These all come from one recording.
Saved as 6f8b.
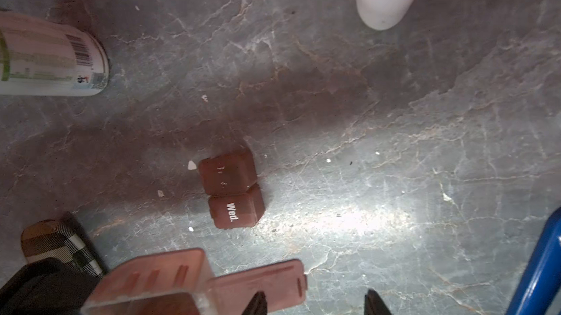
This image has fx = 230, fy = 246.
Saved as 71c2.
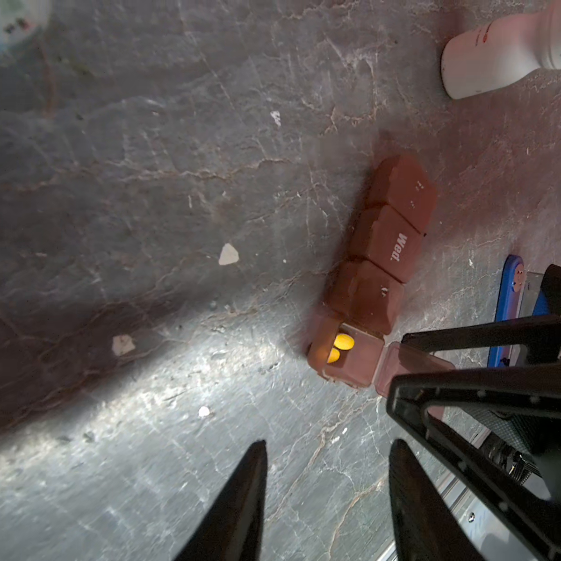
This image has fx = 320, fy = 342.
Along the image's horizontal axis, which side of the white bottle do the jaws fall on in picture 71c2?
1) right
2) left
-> 2
